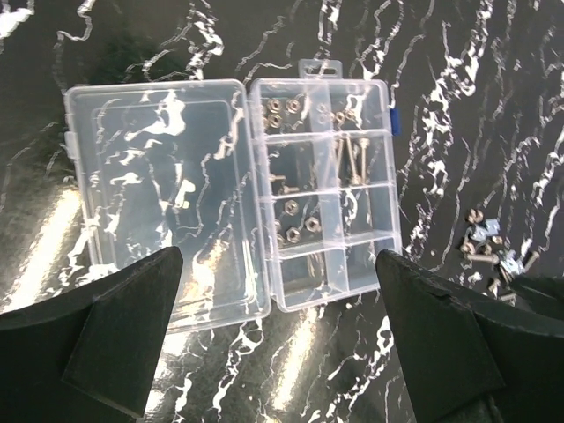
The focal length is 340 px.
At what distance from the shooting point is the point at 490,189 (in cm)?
44.0

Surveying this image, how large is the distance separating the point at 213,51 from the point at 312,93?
0.096m

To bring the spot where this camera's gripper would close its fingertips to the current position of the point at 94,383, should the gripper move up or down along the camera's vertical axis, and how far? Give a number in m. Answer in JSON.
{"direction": "down", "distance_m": 0.021}

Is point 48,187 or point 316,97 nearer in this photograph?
point 48,187

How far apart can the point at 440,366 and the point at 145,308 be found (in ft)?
0.295

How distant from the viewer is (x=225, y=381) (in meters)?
0.316

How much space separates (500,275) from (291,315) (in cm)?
30.2

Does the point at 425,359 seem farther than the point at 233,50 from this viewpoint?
No

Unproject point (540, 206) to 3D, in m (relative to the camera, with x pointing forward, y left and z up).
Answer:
(0.479, -0.363, 0.011)

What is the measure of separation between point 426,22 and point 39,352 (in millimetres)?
463

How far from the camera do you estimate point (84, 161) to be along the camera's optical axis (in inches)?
10.52

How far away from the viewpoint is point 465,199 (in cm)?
42.3

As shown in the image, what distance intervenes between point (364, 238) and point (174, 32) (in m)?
0.256

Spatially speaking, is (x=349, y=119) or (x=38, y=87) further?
(x=349, y=119)

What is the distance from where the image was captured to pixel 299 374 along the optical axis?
1.131 feet

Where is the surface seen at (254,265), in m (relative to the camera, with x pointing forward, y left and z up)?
(0.322, 0.027, -0.048)

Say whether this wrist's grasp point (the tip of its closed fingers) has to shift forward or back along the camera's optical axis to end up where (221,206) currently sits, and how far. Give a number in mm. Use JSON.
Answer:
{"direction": "forward", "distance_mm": 160}

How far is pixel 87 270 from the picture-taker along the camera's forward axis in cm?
27.1

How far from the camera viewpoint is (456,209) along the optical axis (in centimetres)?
41.8

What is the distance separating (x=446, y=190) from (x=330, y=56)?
20.8cm

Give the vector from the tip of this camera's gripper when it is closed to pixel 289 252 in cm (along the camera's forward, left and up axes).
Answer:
(17.0, -0.8, -1.6)

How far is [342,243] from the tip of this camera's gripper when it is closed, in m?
0.175

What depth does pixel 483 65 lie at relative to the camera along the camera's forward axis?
1.406 ft

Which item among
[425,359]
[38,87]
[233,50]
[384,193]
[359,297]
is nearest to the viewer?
[425,359]

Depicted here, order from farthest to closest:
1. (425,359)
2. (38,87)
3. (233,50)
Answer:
(233,50) → (38,87) → (425,359)

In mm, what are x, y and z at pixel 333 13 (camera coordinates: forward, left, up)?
(347, -51, 205)

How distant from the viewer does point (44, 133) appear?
0.844 feet
